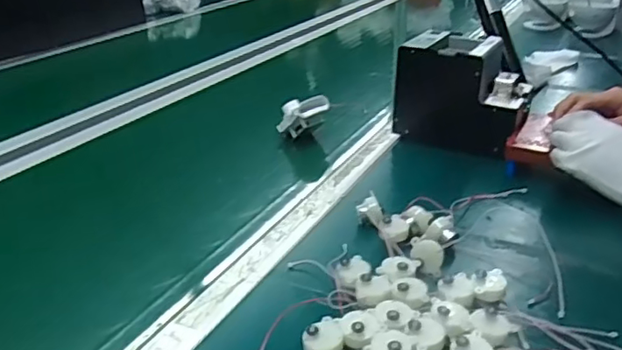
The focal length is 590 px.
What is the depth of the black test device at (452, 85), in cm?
85.7
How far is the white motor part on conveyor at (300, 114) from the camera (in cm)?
90.8
